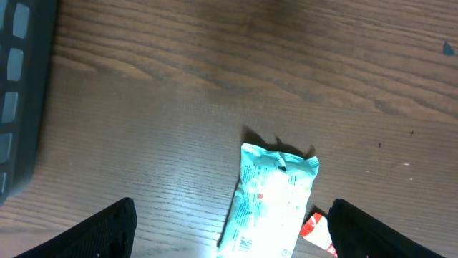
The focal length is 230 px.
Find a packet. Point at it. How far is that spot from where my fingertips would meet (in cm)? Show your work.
Where the fingertips would meet: at (228, 211), depth ≈ 9.5 cm
Packet: at (277, 174), depth ≈ 23.0 cm
Forward = object depth − fingertip depth = 23.0 − 9.5 = 13.5 cm
Right of the fingertips ≈ 4.7 cm
Down from the fingertips ≈ 1.1 cm
Distance = √(forward² + right² + down²) = √(13.5² + 4.7² + 1.1²) = 14.3 cm
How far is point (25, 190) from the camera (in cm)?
25.6
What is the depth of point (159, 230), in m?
0.262
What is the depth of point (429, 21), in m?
0.246
